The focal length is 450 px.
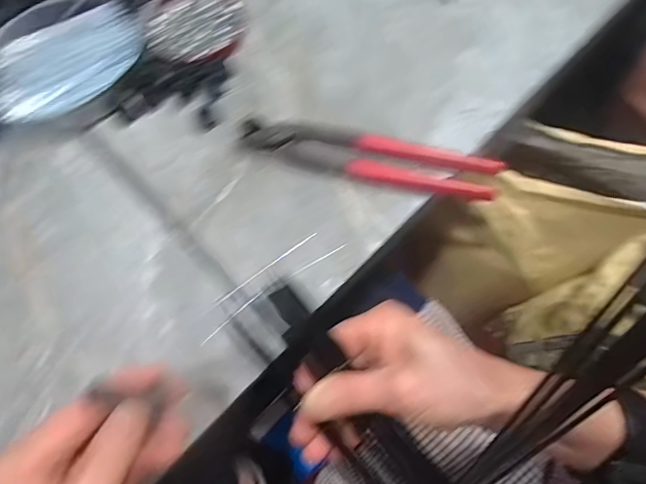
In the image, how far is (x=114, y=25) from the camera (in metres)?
0.381

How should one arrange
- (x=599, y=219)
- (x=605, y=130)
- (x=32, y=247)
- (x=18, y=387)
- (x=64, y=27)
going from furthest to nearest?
(x=605, y=130) → (x=599, y=219) → (x=64, y=27) → (x=32, y=247) → (x=18, y=387)

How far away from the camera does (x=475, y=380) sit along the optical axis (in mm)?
263

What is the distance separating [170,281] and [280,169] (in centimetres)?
11.8

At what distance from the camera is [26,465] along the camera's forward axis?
207 mm

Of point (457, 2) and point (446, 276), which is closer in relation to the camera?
point (457, 2)

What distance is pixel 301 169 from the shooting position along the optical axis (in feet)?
1.146

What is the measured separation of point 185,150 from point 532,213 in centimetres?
40.4

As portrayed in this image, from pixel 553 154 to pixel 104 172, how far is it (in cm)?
50.0

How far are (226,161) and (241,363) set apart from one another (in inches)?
6.19

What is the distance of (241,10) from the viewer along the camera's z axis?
0.399 m

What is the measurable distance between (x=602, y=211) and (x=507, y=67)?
22.5cm

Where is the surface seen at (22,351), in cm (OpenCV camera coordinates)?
(-20.6, 7.5, 30.4)

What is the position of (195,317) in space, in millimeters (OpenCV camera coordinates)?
(-89, 53, 313)

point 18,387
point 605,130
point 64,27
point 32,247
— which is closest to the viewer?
point 18,387

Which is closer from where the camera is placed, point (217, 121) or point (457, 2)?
point (217, 121)

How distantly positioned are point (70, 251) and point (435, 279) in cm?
50.8

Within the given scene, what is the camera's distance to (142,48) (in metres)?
0.377

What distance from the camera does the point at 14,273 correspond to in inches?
12.67

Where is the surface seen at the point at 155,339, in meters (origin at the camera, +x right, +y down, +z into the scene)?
(-0.115, 0.067, 0.305)

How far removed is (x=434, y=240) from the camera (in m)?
0.627

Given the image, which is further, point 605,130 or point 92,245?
point 605,130

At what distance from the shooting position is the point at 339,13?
406mm
